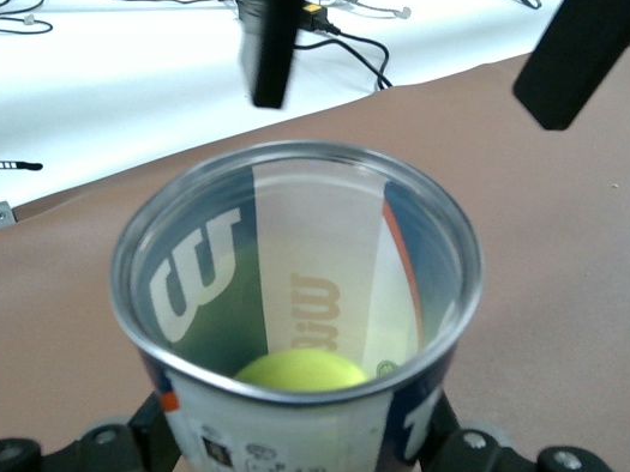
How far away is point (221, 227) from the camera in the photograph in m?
0.143

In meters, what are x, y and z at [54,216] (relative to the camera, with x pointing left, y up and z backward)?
(0.209, 0.016, -0.380)

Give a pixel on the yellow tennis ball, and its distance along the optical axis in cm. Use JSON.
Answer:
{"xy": [303, 369], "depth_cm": 17.6}

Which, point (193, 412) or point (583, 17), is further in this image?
point (583, 17)

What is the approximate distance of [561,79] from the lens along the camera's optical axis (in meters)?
0.162

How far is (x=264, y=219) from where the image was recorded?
0.149 meters

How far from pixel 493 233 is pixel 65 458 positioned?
0.372m

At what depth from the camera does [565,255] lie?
39.3cm

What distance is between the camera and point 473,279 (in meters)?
0.105

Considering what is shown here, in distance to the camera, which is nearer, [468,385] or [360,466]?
[360,466]

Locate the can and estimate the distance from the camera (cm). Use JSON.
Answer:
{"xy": [455, 296], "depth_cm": 11.1}

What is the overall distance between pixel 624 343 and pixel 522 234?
120mm

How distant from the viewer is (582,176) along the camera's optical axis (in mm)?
481

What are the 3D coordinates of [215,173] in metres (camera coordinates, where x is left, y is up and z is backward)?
(0.029, 0.018, -0.136)

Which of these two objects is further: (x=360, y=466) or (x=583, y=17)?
(x=583, y=17)

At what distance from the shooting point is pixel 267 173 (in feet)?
0.466

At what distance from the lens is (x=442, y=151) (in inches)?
19.54

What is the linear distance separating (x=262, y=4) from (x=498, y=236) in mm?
343

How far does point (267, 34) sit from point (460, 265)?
77mm
